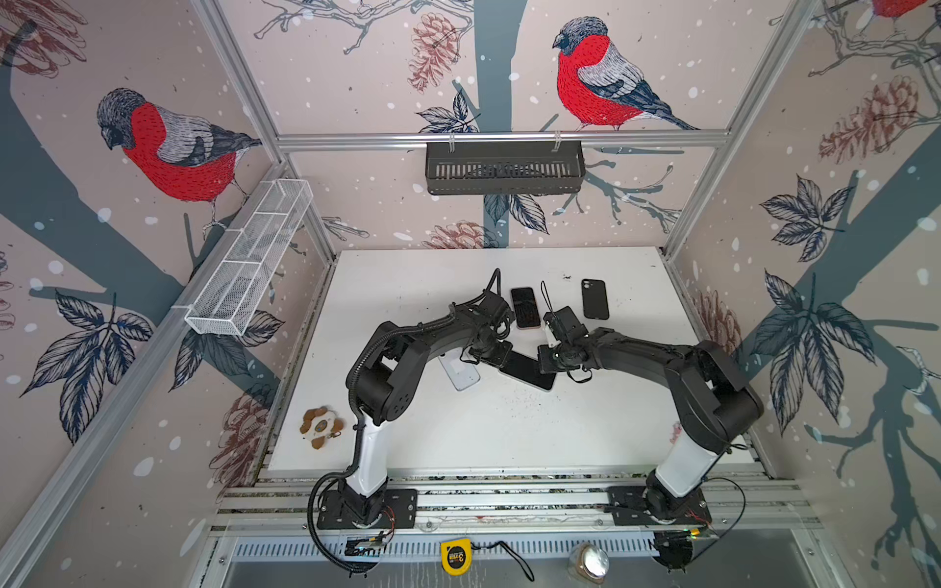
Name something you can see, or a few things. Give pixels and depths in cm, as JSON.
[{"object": "pink phone case", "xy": [527, 312], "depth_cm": 108.5}, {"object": "horizontal aluminium rail", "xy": [508, 138], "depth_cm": 97.2}, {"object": "yellow tape measure", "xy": [452, 551], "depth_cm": 68.2}]
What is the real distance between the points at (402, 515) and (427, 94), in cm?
96.2
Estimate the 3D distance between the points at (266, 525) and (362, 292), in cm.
63.3
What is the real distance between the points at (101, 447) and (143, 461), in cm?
13.1
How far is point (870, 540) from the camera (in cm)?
62.6
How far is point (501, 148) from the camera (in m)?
0.94
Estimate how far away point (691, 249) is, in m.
1.18
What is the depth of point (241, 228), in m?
0.79
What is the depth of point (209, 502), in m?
0.75
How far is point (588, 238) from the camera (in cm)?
123.7
